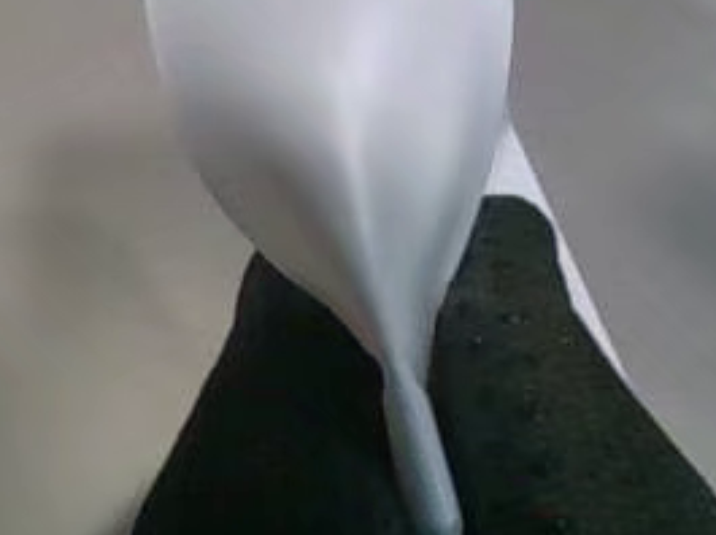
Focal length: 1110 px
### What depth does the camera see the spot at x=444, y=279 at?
The spot at x=444, y=279 has a depth from the camera of 70 mm.

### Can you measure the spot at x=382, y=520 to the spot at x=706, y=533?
As the crow flies, the spot at x=382, y=520 to the spot at x=706, y=533 is 18 mm.

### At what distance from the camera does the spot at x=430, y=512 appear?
Along the camera's viewing axis, the spot at x=430, y=512 is 63 mm out.

